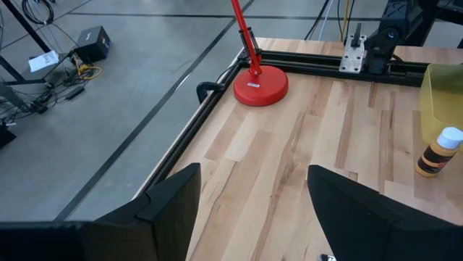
Along the gripper's pointing direction, would the bottle lie beyond a 35 centimetres advance? Reply YES or NO.
NO
do i go right to grab the bottle? Reply YES or NO.
YES
